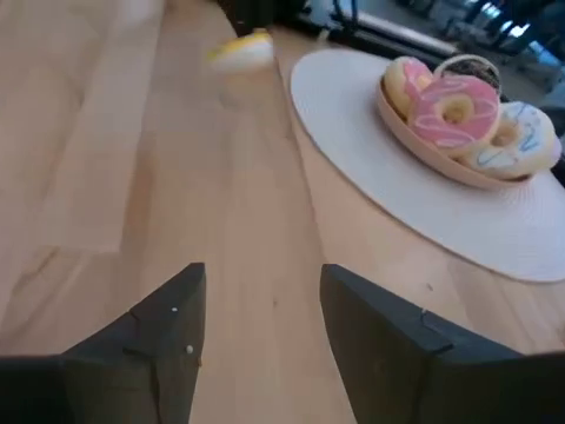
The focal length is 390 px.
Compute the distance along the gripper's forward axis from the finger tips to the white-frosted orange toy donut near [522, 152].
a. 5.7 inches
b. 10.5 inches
b.
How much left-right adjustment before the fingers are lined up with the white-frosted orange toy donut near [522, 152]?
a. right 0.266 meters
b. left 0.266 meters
a.
